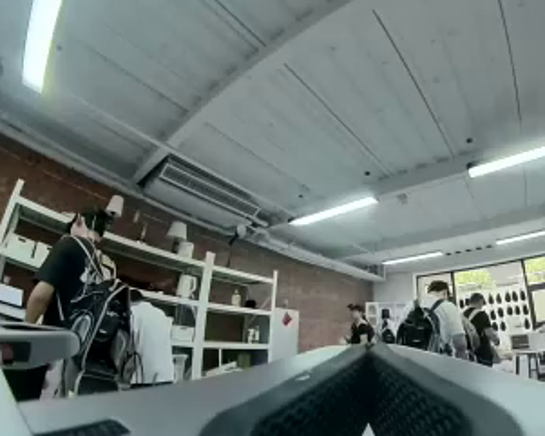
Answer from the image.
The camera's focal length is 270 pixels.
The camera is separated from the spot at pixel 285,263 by 5.14m.
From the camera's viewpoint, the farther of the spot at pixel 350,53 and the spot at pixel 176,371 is the spot at pixel 176,371.
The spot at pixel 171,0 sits 1.62m from the camera.
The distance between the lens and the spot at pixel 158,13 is 1.72m.
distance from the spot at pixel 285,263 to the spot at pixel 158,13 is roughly 4.23m
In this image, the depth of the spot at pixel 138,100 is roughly 2.56m.
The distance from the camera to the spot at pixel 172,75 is 2.22m.
